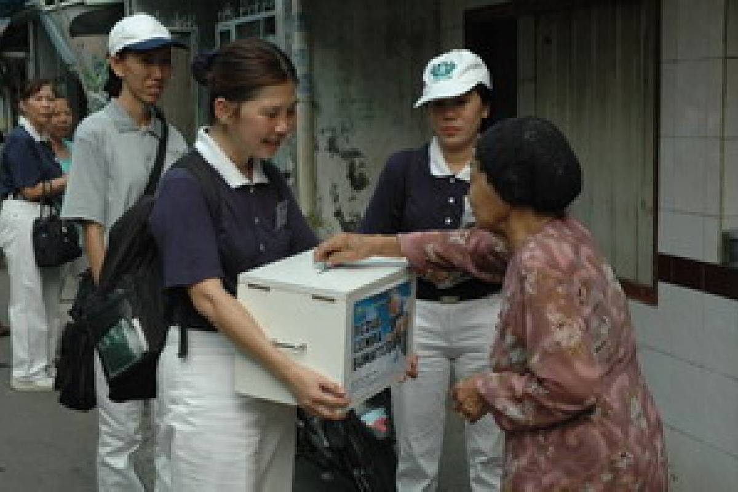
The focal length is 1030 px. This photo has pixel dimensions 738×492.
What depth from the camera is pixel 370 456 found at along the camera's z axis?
4.38m

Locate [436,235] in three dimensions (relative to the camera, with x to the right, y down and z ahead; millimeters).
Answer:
(203, -30, 3092)

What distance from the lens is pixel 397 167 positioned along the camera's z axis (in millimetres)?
3924

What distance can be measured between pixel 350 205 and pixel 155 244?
4.53 meters

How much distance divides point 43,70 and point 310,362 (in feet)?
45.1

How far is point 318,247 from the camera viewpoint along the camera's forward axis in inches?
113

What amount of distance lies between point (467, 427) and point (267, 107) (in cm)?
182

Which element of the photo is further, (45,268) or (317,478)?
(45,268)

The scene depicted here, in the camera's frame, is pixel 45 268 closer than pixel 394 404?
No

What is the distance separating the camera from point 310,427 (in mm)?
4621

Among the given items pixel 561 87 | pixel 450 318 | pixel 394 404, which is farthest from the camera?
pixel 561 87

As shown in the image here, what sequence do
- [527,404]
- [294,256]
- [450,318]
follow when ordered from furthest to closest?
[450,318] > [294,256] > [527,404]

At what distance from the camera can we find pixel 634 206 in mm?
5078

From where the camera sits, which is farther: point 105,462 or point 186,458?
point 105,462

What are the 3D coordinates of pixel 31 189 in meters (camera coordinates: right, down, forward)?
(-2.07, -0.35, 6.34)

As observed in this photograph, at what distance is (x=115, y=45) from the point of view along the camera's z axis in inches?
151

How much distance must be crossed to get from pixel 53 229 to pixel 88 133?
2.63 m

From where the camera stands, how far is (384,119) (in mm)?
7371

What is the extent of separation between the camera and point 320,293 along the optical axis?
2.51 metres

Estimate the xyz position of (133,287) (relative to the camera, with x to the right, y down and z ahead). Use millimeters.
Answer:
(-698, 123, 3057)

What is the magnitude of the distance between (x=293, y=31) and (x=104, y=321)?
15.1 feet

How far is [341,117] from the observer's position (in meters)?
7.39

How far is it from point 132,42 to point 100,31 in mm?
7896
